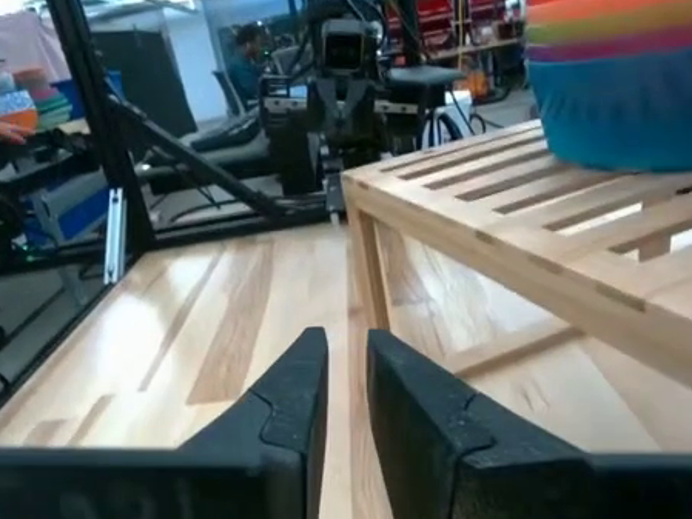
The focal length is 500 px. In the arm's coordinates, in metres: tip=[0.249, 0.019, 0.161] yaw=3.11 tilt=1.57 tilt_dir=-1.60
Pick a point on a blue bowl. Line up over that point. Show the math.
Blue bowl: pixel (675, 110)
Spot straight below the gripper: below the image
Gap right in the image ≈ 0.145 m
Gap up in the image ≈ 0.111 m
Image right, in the arm's axes = (cos(yaw), sin(yaw)) = (cos(3.11), sin(3.11)) = (-1.000, 0.032)
Image up, in the arm's axes = (-sin(yaw), cos(yaw)) = (-0.032, -1.000)
Move = gap right * image right + gap up * image up = 0.145 * (-1.000, 0.032) + 0.111 * (-0.032, -1.000) = (-0.149, -0.106) m
Target = tip + move = (0.249, 0.019) + (-0.149, -0.106) = (0.100, -0.087) m
Distance to move = sqrt((-0.149)^2 + (-0.106)^2) = 0.183 m
Lined up to begin with (within 0.02 m)? 0.183 >= 0.02, so no
